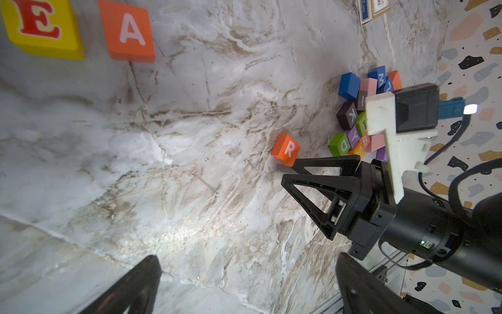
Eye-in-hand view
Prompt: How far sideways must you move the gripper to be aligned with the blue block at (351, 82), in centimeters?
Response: 15.6 cm right or so.

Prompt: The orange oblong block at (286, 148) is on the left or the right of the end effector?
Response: Right, I think.

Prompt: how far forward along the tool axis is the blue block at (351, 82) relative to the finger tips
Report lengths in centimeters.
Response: Roughly 22.8 cm ahead of the tips.

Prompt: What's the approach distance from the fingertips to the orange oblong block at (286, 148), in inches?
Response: It's 5.5 in.

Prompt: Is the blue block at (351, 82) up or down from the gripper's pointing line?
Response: Shift up.

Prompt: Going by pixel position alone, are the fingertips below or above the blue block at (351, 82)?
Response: The fingertips appear below the blue block at (351, 82) in the shot.

